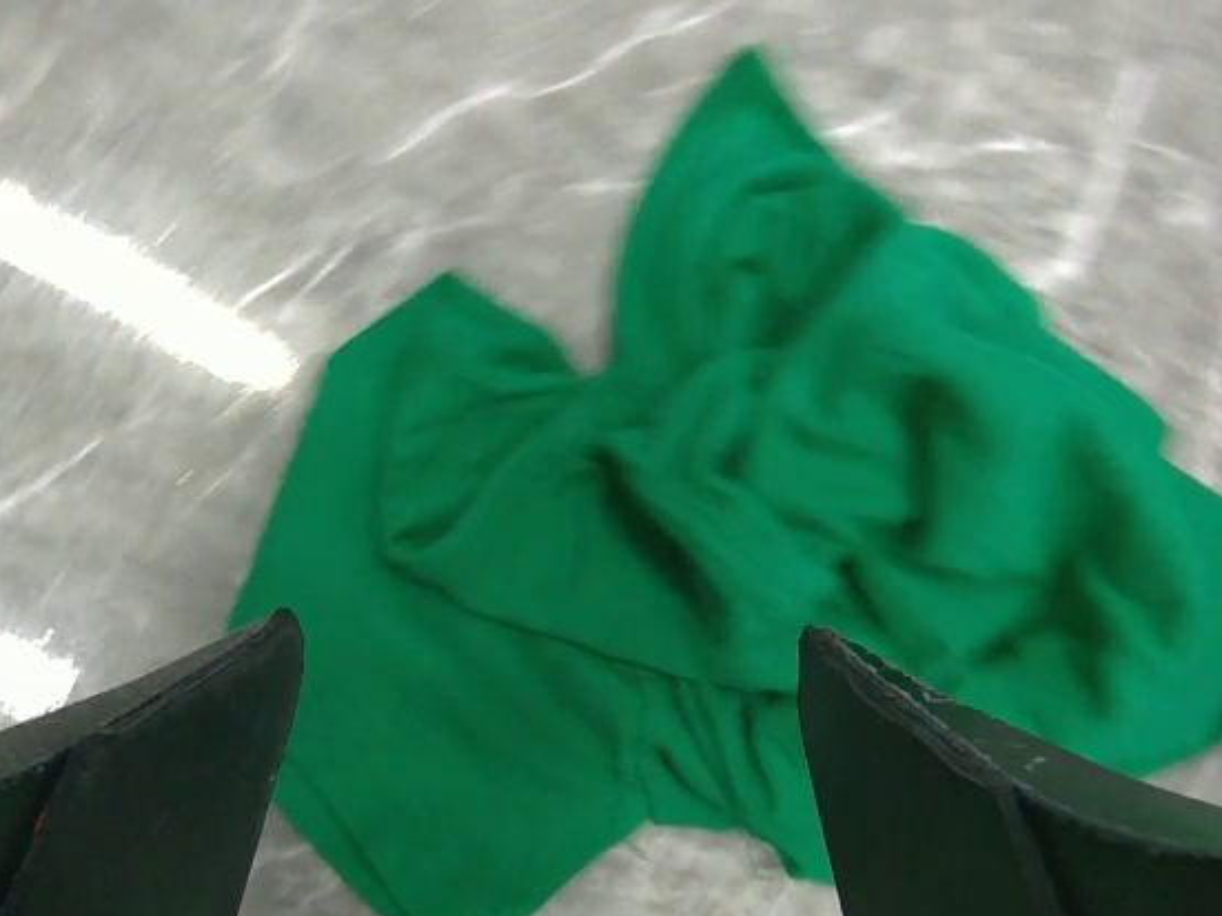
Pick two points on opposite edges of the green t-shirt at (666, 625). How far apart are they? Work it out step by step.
Physical size ≈ 29.7 cm
Edge pixels: (336, 869), (1056, 340)
Apparent size = √((1056 − 336)² + (869 − 340)²) = 893 px
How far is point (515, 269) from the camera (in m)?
0.253
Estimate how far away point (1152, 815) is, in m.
0.072
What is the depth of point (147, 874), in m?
0.099
